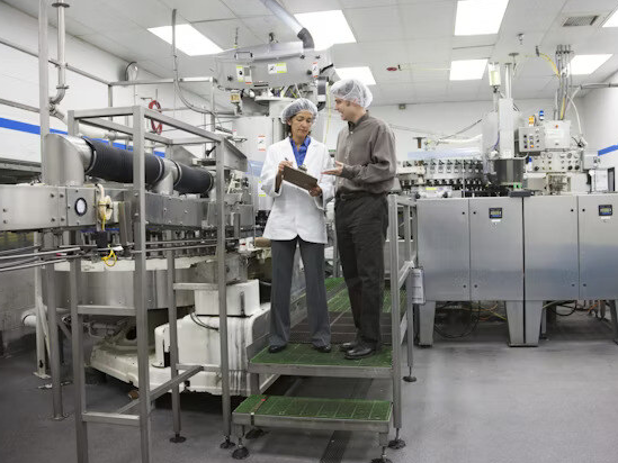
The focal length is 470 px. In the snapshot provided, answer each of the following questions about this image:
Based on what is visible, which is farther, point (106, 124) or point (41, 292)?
point (41, 292)

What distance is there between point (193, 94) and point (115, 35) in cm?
244

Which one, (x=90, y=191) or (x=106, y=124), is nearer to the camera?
(x=90, y=191)

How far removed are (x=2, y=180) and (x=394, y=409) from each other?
349cm

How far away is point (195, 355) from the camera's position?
260cm

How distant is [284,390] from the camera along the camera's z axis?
9.65 ft

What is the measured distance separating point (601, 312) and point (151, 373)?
4.11 m

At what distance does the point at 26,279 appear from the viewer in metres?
4.51

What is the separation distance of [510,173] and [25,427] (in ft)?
12.7

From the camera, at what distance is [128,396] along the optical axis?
9.87 feet

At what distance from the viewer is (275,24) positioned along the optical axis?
5189 millimetres

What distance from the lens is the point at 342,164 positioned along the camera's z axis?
220cm

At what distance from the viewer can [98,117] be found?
180cm

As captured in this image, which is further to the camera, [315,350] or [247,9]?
[247,9]

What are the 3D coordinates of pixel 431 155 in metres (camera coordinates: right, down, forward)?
(1.15, -0.71, 4.26)

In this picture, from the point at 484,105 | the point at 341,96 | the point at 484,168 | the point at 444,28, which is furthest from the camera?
the point at 484,105

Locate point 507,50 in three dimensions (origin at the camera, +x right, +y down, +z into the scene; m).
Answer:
(2.53, -2.32, 5.74)

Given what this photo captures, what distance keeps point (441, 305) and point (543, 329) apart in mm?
1175

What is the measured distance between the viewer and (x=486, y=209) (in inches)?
146

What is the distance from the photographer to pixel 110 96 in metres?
5.25

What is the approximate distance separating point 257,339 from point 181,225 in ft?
2.59

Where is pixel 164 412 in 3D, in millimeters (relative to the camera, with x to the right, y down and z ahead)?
(-814, 1033, 2729)

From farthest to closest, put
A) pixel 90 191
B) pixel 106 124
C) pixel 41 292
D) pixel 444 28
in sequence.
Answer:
1. pixel 444 28
2. pixel 41 292
3. pixel 106 124
4. pixel 90 191
